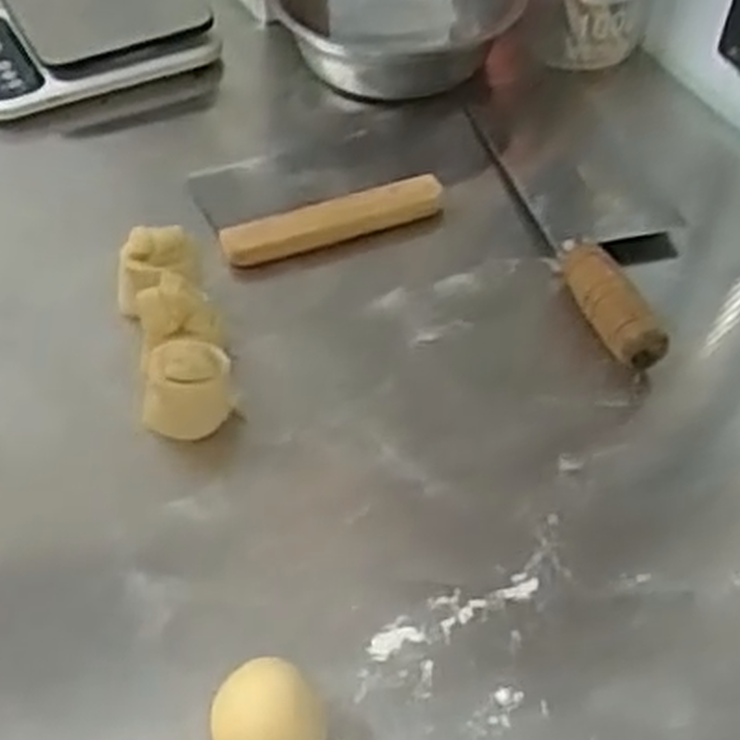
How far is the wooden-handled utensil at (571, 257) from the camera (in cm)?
68.2
